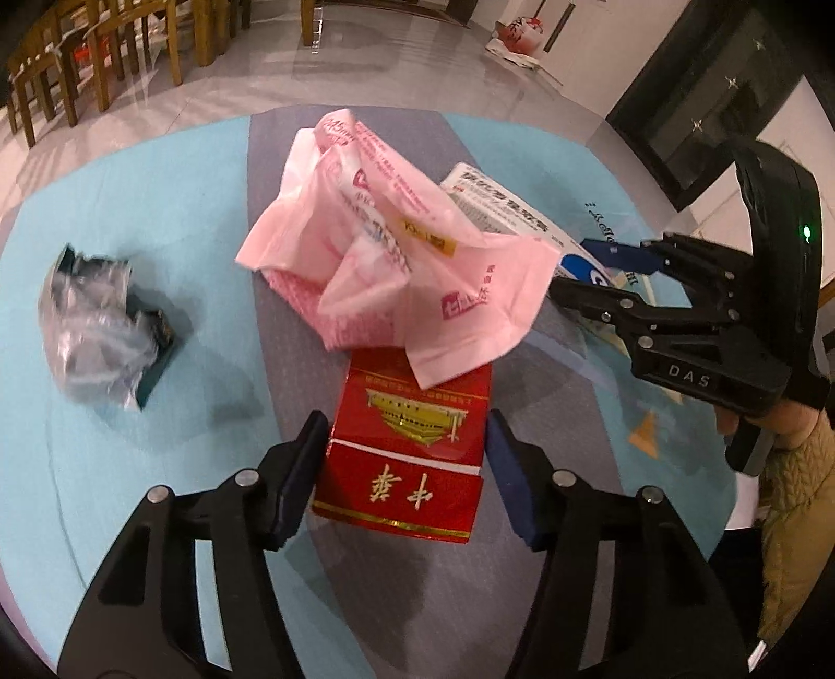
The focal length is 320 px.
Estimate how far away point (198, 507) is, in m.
0.061
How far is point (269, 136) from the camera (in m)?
0.177
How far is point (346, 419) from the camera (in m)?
0.103
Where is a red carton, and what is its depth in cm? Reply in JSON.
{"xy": [401, 470], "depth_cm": 9.7}
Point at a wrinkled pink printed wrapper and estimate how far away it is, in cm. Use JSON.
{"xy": [364, 246], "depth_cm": 10.3}
